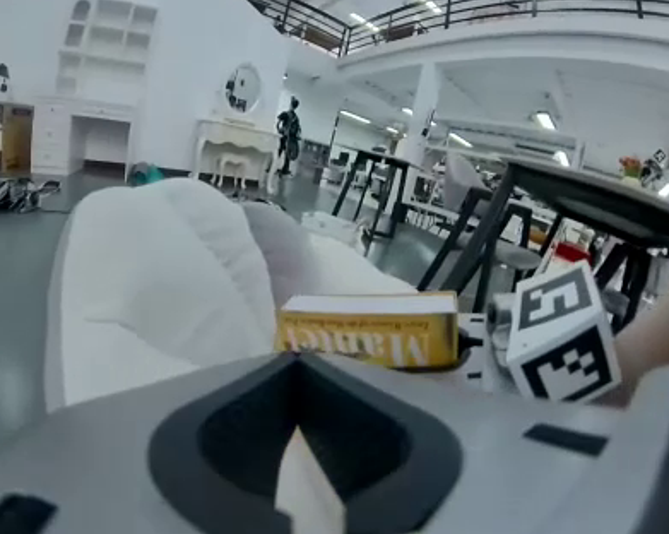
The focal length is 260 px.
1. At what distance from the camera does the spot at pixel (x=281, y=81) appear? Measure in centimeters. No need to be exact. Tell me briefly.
It's roughly 277 centimeters from the lens.
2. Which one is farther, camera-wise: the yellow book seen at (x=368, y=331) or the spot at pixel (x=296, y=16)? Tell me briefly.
It would be the spot at pixel (x=296, y=16).
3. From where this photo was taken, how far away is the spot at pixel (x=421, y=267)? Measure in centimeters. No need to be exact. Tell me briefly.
Roughly 206 centimeters from the viewpoint.
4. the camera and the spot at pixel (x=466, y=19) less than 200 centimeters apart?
Nope.
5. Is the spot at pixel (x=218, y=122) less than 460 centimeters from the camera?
Yep.
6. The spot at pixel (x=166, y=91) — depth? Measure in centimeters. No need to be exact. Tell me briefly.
202 centimeters.
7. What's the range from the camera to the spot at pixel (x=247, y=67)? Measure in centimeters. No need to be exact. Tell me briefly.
242 centimeters from the camera.
